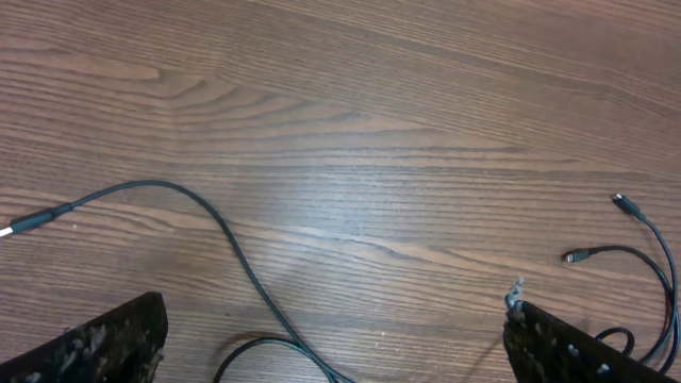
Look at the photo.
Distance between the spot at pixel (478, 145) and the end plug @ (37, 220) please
around 40.0 cm
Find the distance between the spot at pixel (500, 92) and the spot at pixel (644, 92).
around 20.5 cm
